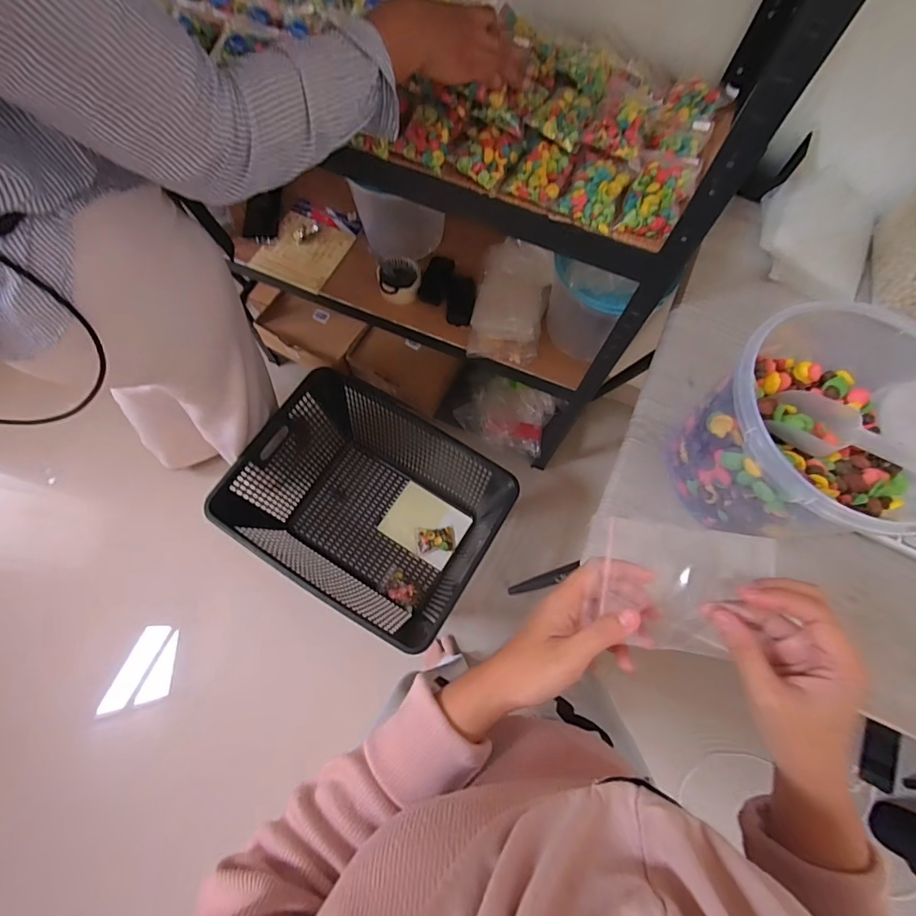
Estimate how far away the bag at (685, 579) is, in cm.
30.4
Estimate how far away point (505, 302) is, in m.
0.853
